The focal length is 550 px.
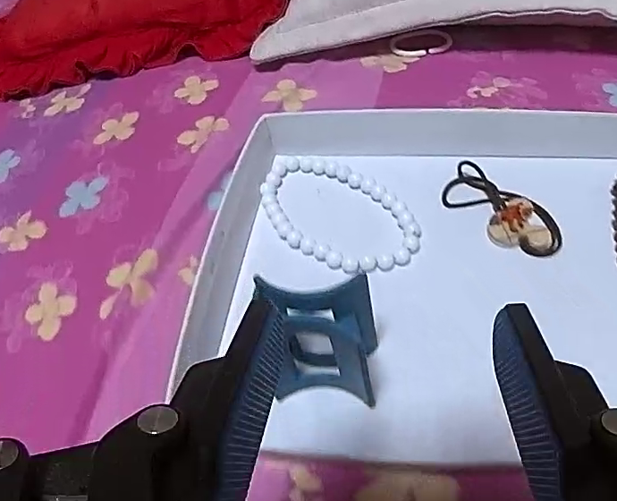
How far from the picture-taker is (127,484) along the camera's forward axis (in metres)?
0.073

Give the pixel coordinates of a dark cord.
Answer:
(505, 216)

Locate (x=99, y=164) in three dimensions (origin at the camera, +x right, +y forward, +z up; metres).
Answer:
(-0.161, 0.397, 0.062)

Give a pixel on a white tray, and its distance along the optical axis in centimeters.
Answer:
[510, 126], 32.2 centimeters

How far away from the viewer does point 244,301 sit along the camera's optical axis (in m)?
0.298

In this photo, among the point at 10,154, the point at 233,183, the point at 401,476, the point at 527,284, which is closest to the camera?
the point at 401,476

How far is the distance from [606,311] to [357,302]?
0.138m

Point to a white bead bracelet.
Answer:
(342, 226)

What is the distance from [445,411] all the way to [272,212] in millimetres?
158

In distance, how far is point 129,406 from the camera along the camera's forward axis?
263 mm

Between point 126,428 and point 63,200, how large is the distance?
0.332 metres

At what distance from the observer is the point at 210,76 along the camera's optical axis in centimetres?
45.0

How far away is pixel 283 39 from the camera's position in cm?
42.3

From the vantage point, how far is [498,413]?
0.235m

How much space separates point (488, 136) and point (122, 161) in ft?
0.859

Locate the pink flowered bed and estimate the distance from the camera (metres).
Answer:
(36, 247), 0.350 metres

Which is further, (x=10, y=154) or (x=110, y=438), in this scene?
(x=10, y=154)

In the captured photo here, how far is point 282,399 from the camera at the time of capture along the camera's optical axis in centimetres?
25.8

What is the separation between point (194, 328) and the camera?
26.1 cm

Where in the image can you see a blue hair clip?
[326,345]

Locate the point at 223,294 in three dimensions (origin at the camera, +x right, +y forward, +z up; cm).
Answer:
(-4.5, 29.3, -2.4)

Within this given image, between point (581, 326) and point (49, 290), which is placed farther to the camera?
point (49, 290)
